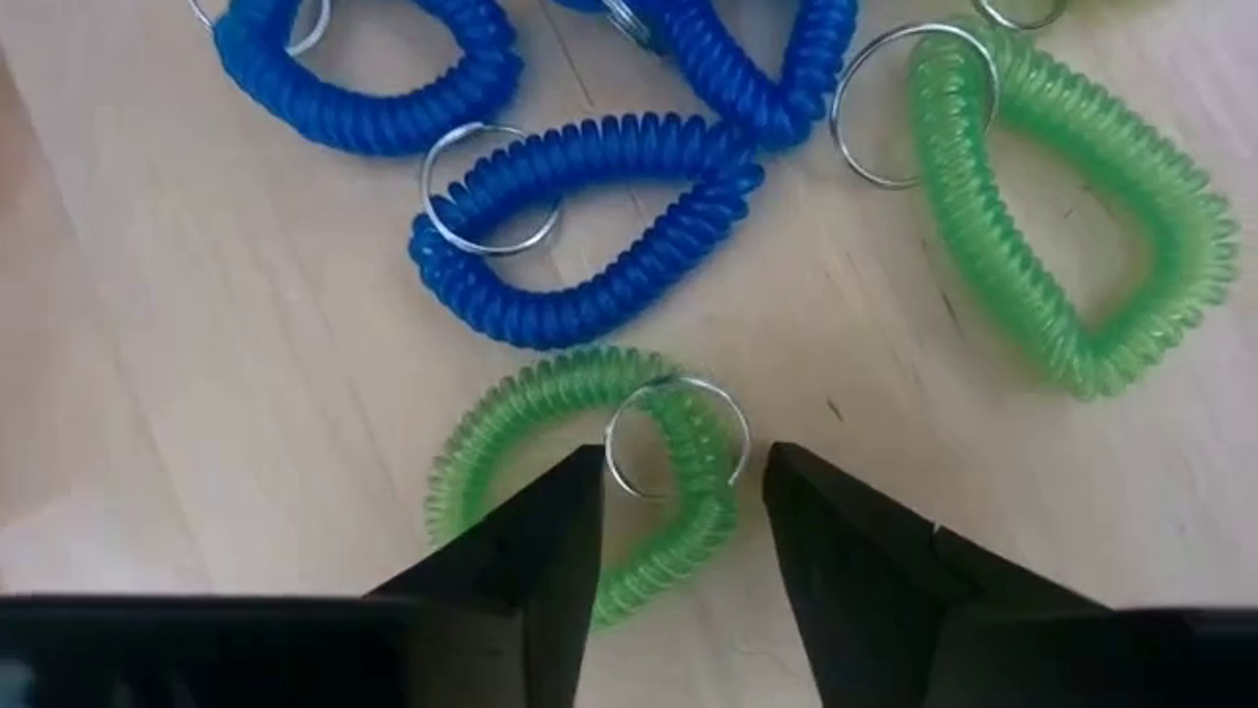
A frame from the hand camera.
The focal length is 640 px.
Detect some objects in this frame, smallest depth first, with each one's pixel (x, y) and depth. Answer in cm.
- green spiral keychain: [966, 75]; 9.7 cm
- blue spiral keychain: [781, 113]; 9.9 cm
- green spiral keychain: [549, 392]; 10.8 cm
- blue spiral keychain: [447, 248]; 10.9 cm
- blue spiral keychain: [250, 38]; 11.2 cm

